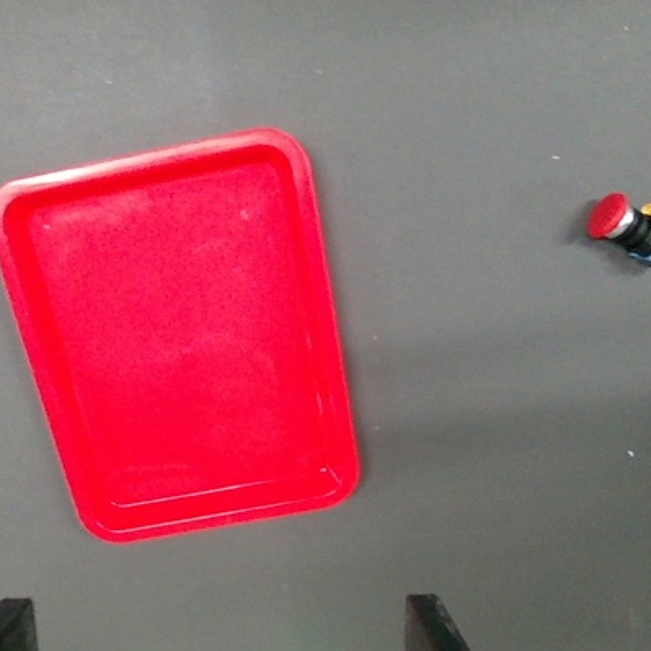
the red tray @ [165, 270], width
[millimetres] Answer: 264
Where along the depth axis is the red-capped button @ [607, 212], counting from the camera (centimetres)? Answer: 51.4
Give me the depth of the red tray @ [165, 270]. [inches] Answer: 21.6
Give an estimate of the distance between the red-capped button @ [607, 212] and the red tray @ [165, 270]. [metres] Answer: 0.371
